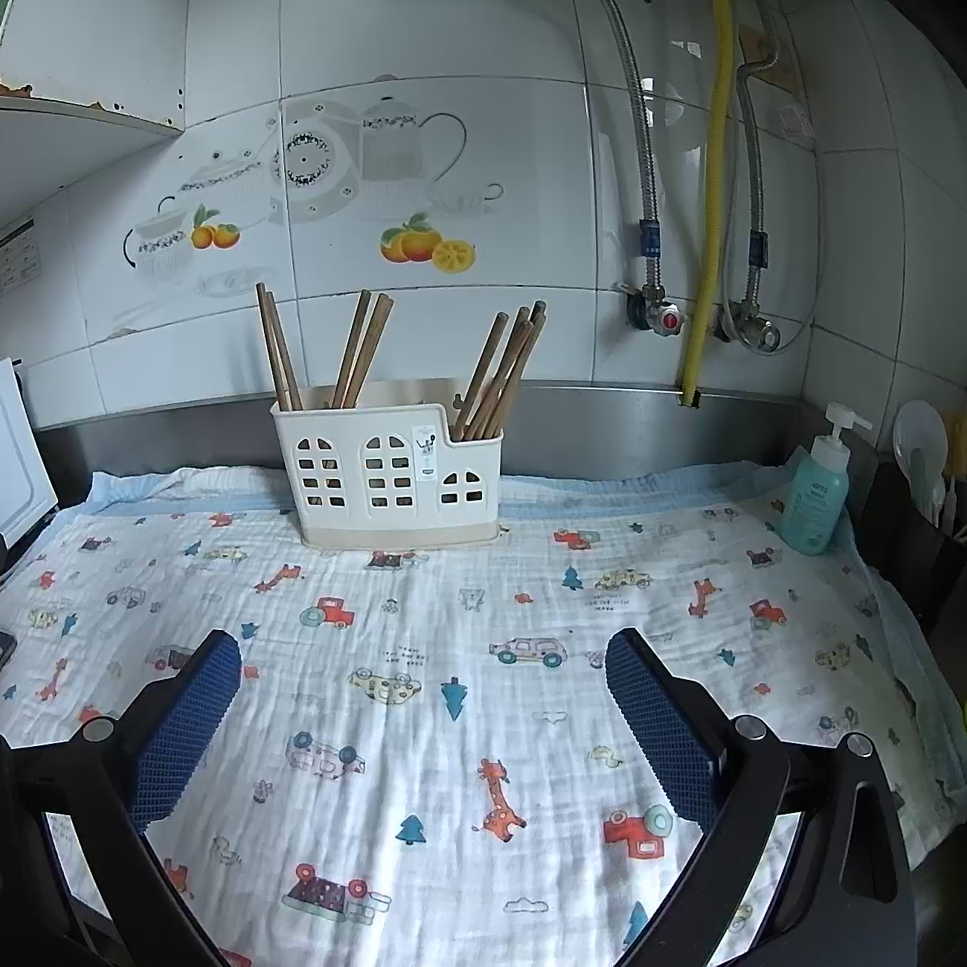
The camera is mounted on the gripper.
[request] Does the teal soap bottle at <807, 518> lie farther from the camera than the cartoon-print cloth at <422, 776>, or closer to it?
[reply] farther
[request] Moving the teal soap bottle at <807, 518> horizontally to reach the cartoon-print cloth at <422, 776>: right or left?
[reply] left
[request] left or right: which way does the basket at <377, 474> go to reach the teal soap bottle at <807, 518>?
[reply] right
